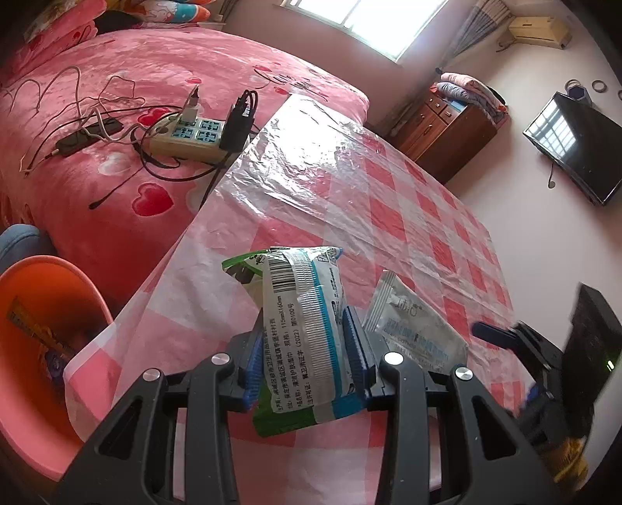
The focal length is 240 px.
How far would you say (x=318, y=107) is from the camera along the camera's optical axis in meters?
0.404

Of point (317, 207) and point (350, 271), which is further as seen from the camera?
point (317, 207)

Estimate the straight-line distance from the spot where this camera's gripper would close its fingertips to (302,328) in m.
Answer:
0.031

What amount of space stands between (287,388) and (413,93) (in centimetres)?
276.8

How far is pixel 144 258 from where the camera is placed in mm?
212

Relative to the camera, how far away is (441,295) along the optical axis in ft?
0.829

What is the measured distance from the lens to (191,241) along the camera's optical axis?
0.147 meters

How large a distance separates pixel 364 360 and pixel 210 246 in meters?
0.122

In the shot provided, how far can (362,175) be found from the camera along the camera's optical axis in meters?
0.318

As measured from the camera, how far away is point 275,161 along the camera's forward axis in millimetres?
239

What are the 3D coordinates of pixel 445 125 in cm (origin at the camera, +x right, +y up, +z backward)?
(94.8, 88.2, -126.3)

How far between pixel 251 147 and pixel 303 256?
175mm

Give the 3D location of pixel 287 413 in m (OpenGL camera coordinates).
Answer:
(-0.009, -0.072, -0.091)

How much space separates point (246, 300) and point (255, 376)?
74 millimetres

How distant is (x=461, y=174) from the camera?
1378 millimetres

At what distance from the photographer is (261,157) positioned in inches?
9.11

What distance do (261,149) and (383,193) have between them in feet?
0.583

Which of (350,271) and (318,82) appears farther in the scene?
(318,82)

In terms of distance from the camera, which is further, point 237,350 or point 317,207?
point 317,207

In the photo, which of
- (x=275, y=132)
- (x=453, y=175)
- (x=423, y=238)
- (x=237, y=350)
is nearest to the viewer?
(x=237, y=350)

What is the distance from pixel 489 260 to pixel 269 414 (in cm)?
55.5

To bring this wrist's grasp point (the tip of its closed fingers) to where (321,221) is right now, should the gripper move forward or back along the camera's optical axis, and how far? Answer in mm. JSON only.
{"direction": "forward", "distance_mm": 89}

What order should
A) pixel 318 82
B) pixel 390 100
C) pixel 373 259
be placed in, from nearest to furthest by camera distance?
1. pixel 373 259
2. pixel 318 82
3. pixel 390 100

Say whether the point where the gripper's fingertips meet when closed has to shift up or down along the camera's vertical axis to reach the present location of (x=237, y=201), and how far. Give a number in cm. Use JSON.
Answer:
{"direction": "up", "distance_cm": 7.7}

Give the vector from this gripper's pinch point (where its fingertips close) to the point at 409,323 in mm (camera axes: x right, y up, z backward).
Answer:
(79, -19, -37)

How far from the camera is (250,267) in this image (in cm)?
11.5

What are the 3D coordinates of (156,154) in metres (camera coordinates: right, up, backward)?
(-0.228, 0.151, -0.286)
